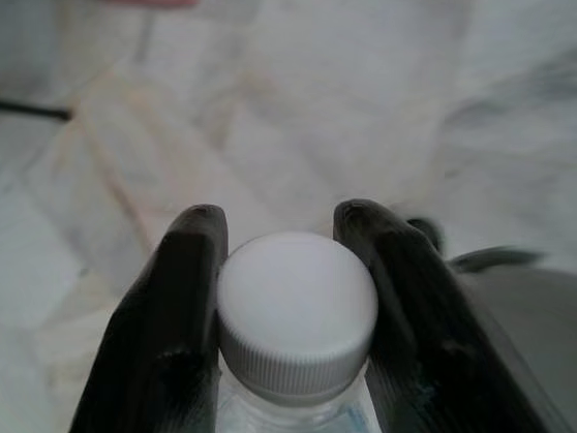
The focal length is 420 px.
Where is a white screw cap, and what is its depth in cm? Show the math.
Position in the image: (296, 304)
Edges: (297, 233), (297, 407)
Size in the image = 407 - 233 = 174 px
Real size: about 3.0 cm
Distance = focal length * real size / size in the image = 420 * 3.0 / 174 = 7.2 cm
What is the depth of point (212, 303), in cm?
6.5
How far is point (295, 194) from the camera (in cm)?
66.9
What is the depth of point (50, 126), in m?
0.83
